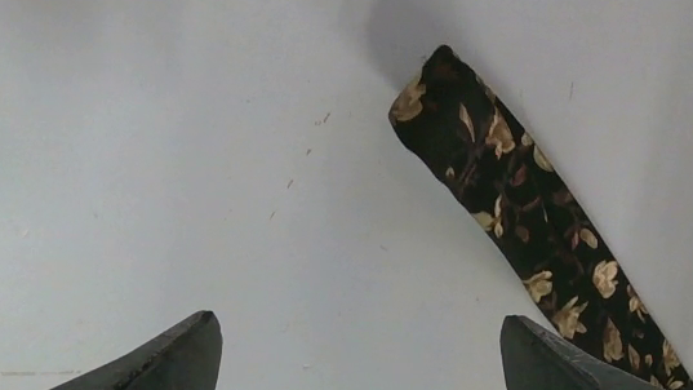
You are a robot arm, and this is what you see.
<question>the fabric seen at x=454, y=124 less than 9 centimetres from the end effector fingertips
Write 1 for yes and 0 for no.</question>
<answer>0</answer>
